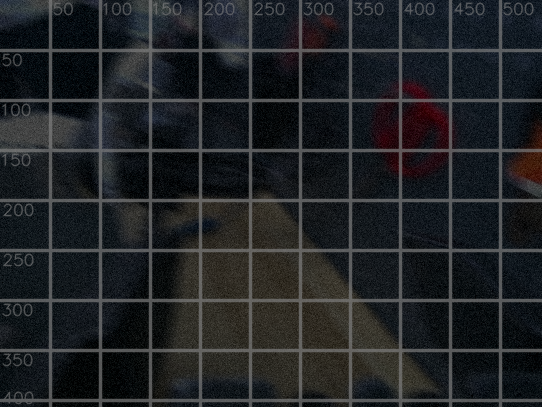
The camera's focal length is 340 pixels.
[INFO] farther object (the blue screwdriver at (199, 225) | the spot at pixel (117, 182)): the blue screwdriver at (199, 225)
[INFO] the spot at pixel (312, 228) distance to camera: 56.2 centimeters
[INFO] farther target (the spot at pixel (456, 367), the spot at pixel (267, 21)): the spot at pixel (267, 21)
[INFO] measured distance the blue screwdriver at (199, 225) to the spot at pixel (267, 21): 36.4 centimeters
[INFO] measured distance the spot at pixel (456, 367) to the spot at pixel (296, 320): 37.0 centimeters
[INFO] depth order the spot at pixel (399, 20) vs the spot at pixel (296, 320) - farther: the spot at pixel (296, 320)
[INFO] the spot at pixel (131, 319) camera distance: 6.4 centimeters
